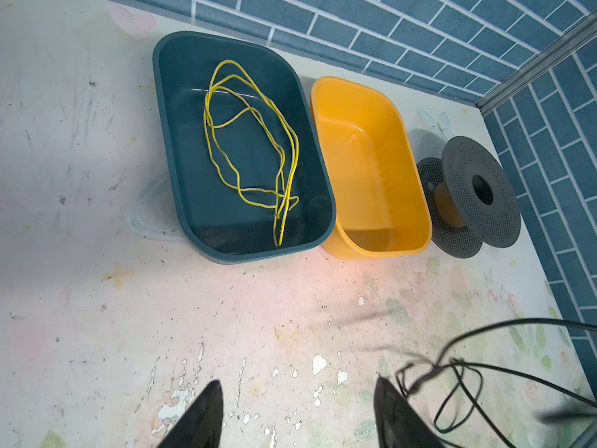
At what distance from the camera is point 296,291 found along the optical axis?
30.7cm

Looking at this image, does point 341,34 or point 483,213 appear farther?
point 341,34

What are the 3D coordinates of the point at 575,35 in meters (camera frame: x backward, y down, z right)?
(-0.586, -0.378, 0.598)

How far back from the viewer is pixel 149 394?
21.4 centimetres

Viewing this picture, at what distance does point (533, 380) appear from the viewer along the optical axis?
44.0 cm

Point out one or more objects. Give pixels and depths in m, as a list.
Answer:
- grey reel (491, 217): 0.431 m

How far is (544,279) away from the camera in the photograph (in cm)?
57.0

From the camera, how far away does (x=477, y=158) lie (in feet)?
1.558

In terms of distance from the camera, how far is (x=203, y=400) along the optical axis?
0.077 m

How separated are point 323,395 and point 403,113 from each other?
514 mm

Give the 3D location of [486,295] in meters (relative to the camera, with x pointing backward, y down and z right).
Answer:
(-0.464, 0.126, 0.352)

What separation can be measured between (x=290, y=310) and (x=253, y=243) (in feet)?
0.284

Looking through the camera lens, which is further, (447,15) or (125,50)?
(447,15)

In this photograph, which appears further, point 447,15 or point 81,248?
point 447,15

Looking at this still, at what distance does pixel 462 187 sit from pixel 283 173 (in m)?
0.300

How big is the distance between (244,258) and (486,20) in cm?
64.5

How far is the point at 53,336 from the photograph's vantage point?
0.203m

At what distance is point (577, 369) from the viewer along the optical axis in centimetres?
51.5
